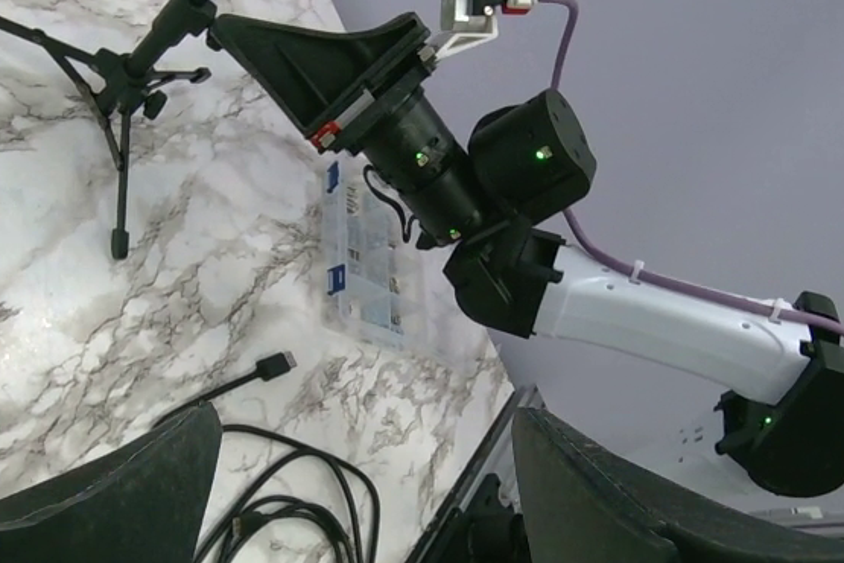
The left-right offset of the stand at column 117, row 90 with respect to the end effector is 192 mm left.
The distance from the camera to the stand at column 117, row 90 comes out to 423 mm.
